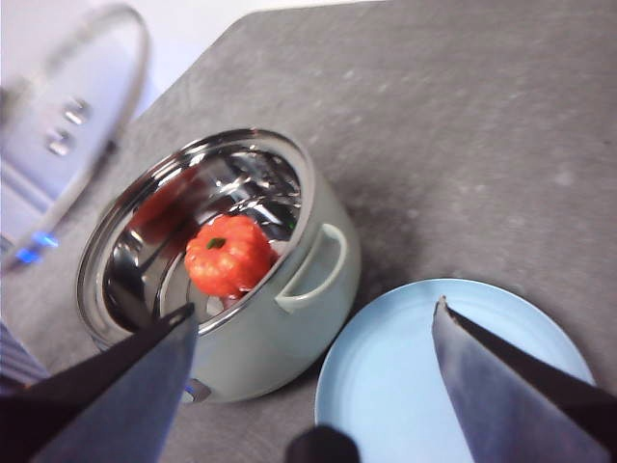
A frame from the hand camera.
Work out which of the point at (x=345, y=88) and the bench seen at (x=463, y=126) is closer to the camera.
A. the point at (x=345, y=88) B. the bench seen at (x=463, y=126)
B. the bench seen at (x=463, y=126)
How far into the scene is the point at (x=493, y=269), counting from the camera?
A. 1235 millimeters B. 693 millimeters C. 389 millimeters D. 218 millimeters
C. 389 millimeters
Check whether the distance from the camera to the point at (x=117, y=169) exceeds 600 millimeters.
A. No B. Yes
B. Yes
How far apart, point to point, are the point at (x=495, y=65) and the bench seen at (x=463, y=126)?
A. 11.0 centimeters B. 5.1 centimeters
A. 11.0 centimeters
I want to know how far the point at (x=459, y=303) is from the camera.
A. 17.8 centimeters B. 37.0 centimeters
B. 37.0 centimeters
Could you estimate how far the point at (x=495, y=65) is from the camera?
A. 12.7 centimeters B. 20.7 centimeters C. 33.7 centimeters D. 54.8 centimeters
D. 54.8 centimeters
